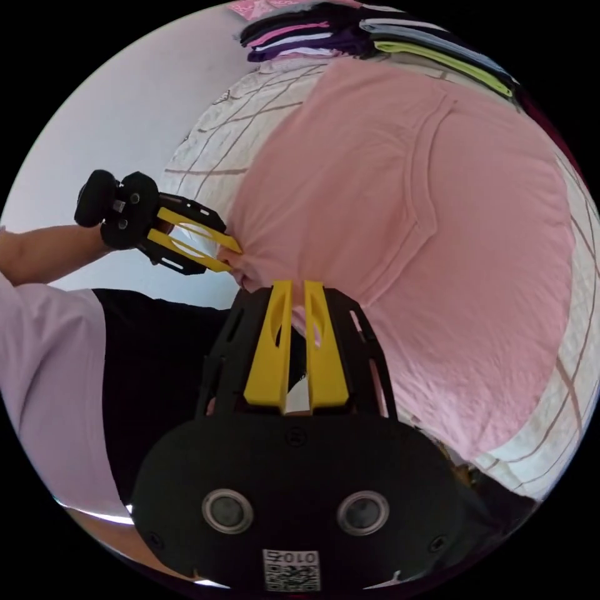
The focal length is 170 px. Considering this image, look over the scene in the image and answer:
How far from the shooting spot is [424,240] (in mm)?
118

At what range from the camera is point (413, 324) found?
131mm

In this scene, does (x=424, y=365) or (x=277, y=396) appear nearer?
(x=277, y=396)

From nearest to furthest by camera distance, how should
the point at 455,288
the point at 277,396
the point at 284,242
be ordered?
1. the point at 277,396
2. the point at 455,288
3. the point at 284,242

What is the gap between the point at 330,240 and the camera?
151 millimetres

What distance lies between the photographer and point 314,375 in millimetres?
68

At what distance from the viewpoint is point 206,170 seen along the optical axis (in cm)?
29.7

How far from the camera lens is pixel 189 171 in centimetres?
34.3

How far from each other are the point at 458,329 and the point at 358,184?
152 millimetres

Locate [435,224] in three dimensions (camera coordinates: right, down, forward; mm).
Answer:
(112, -69, 112)

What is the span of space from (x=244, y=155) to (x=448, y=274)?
1.119 feet

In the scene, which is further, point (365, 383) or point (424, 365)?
point (424, 365)

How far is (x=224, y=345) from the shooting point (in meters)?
0.08

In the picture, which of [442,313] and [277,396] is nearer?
[277,396]

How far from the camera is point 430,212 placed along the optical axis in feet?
0.37

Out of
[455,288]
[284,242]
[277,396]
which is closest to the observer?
[277,396]

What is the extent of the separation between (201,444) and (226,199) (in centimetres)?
29.4

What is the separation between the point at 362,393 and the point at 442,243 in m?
0.14

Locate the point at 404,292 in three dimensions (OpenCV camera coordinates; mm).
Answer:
(87, -12, 133)

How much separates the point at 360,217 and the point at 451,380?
0.17m

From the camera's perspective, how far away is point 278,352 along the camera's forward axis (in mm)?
75

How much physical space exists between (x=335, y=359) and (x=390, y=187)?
0.15 metres

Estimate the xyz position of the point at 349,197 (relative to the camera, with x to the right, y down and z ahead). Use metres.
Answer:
(0.043, -0.097, 0.137)
